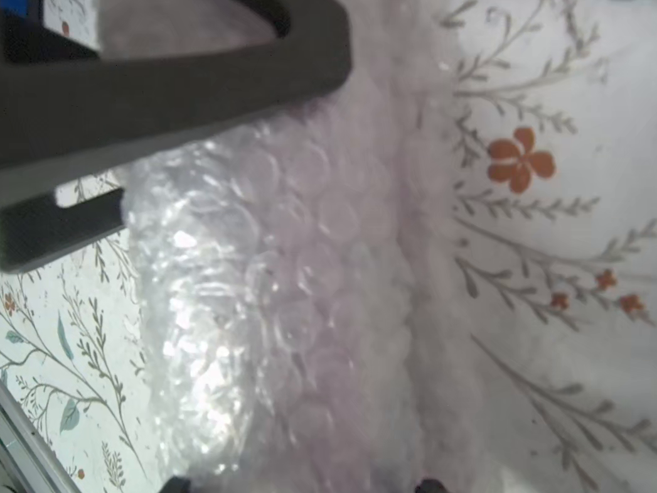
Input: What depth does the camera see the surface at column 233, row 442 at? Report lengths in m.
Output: 0.085m
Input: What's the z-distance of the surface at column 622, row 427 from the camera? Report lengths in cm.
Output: 9.7cm
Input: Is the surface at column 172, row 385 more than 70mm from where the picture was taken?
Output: Yep
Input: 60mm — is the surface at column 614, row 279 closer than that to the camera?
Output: Nope
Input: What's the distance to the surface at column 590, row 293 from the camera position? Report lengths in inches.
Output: 3.9in
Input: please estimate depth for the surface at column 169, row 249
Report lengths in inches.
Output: 3.6in
